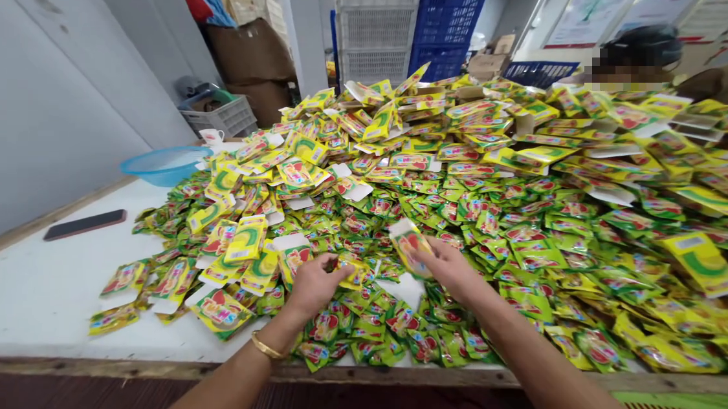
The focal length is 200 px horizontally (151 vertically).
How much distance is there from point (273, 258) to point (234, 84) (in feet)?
8.057

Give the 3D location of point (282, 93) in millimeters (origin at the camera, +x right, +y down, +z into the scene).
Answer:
(-836, -1508, 2083)

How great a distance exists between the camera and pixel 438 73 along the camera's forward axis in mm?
2287

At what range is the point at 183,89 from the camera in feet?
4.567

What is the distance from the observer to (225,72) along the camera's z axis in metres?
1.880

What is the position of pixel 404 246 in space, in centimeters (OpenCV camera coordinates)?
(6.5, 9.2, 33.3)

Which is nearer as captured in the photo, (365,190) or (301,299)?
(301,299)

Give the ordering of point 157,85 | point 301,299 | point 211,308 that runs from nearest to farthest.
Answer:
point 301,299 → point 211,308 → point 157,85

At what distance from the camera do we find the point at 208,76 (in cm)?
159.8

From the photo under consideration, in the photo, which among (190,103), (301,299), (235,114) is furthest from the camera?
(235,114)

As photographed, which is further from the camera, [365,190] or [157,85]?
[157,85]

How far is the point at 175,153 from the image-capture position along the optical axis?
89.5 cm

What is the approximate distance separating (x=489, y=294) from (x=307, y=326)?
0.281 m

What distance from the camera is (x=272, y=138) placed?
45.2cm

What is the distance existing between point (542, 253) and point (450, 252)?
0.560 ft

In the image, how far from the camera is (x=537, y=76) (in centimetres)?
226.5

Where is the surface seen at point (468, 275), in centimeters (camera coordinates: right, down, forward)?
(12.8, 11.6, 25.5)

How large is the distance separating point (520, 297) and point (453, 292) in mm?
150

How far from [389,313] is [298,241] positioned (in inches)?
8.82

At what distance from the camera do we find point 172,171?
678 millimetres

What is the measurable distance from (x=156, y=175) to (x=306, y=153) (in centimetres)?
65.8

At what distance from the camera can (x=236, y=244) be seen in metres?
0.353

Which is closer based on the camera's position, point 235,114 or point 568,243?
point 568,243
